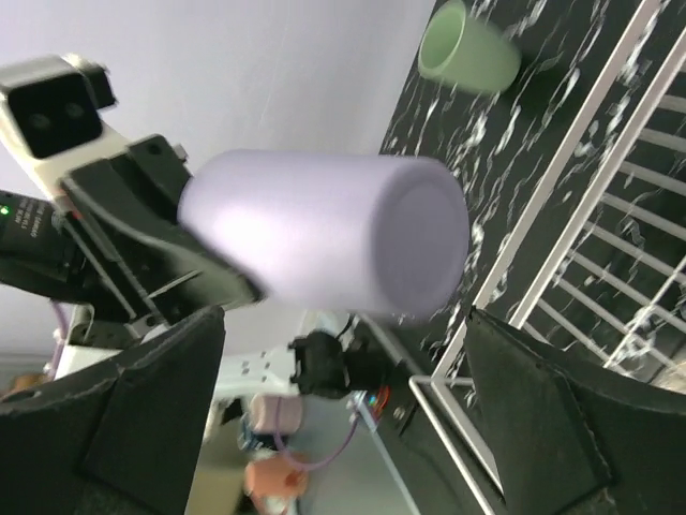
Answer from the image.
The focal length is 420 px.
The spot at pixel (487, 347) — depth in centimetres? Approximately 12.6 cm.
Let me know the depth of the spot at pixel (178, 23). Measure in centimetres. Approximately 61.4 cm.
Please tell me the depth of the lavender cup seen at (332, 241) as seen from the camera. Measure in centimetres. Approximately 14.4 cm.
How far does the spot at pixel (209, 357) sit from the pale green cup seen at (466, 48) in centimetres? Approximately 44.8 cm.
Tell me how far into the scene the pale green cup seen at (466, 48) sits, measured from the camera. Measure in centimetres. Approximately 45.2 cm.
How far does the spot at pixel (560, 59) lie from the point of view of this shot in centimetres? Approximately 45.4 cm.
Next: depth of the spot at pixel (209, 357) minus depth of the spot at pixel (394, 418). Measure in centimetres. Approximately -47.0 cm.
